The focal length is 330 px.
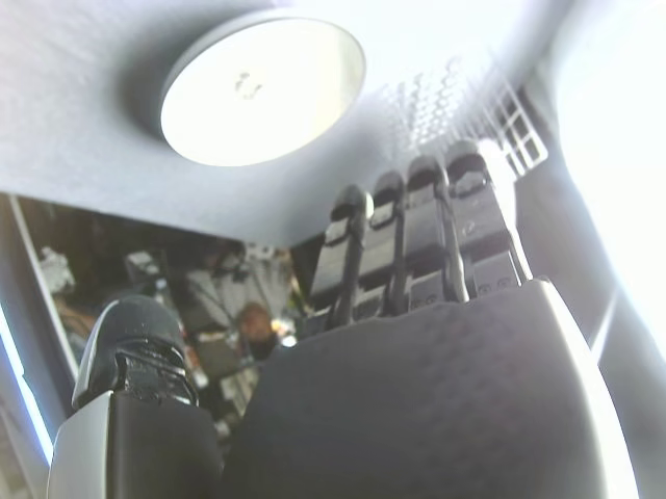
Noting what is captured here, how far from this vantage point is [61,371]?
19.67 inches

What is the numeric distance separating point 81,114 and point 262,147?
0.164 meters

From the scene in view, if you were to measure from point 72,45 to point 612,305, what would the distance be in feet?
2.933

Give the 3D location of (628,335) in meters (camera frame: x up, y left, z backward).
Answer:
(-0.169, -0.560, -0.646)

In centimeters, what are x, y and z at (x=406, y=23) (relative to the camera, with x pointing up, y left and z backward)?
(22.0, -5.0, -30.7)

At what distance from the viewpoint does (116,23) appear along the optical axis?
19.6cm

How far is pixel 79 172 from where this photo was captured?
0.308m

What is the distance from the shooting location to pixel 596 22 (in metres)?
0.382

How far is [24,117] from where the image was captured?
8.89 inches

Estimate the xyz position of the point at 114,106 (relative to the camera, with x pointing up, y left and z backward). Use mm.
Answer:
(118, 193, -255)

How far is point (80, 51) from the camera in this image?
0.662 feet

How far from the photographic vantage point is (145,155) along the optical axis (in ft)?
1.084

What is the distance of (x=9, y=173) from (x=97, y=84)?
0.126m

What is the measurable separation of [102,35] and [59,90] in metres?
0.057

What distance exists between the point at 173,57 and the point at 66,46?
0.065m

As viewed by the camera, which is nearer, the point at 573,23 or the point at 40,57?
the point at 40,57

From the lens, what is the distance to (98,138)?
279 mm

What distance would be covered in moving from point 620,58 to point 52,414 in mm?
911

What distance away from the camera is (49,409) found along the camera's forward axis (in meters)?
0.455
